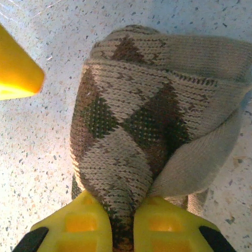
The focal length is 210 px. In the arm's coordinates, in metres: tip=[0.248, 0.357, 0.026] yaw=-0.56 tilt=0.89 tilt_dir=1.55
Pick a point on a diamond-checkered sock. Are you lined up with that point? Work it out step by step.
Diamond-checkered sock: pixel (151, 120)
Where the gripper would land if lowered straight down: (144, 201)
Error right in the image: about 0.021 m
Error up in the image: about 0.032 m
Image right, in the arm's axes = (cos(yaw), sin(yaw)) = (cos(-0.56), sin(-0.56)) = (0.847, -0.531)
Image up, in the arm's axes = (-sin(yaw), cos(yaw)) = (0.531, 0.847)
Move = error right * image right + error up * image up = 0.021 * (0.847, -0.531) + 0.032 * (0.531, 0.847) = (0.035, 0.016) m
New position = tip + move = (0.248, 0.357) + (0.035, 0.016) = (0.283, 0.373) m
Length of the move = sqrt(0.035^2 + 0.016^2) = 0.038 m
Lined up (within 0.02 m)? 0.038 >= 0.02, so no
